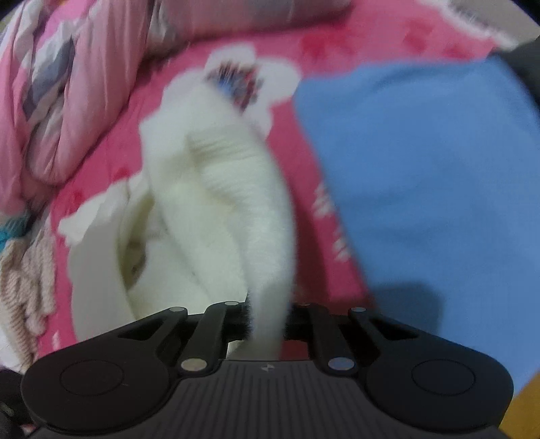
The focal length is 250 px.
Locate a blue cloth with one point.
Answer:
(421, 188)

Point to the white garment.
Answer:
[222,202]

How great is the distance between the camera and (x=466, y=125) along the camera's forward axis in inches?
5.29

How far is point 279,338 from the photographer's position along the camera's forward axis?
0.091m

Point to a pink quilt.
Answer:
[68,84]

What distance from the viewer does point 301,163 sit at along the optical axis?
293mm

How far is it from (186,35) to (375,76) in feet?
1.386

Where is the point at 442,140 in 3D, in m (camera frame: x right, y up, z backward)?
(0.129, 0.063, -0.141)

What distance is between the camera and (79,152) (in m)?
0.415

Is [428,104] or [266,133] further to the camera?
[266,133]

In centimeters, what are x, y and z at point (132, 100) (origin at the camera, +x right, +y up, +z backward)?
(-28.5, 26.9, -42.8)

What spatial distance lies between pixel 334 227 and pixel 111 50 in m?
0.496

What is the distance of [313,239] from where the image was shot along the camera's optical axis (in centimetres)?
26.7

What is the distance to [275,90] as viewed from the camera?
1.091ft

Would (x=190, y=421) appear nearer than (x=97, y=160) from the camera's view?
Yes

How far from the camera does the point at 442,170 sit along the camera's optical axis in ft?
0.466

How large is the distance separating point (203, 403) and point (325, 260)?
22.8 cm

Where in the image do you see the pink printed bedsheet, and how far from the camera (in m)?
(354, 44), 0.307 m

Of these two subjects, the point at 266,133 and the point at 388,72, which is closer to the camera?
the point at 388,72

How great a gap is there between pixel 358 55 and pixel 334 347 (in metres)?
0.402

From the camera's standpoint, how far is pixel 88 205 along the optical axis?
382mm
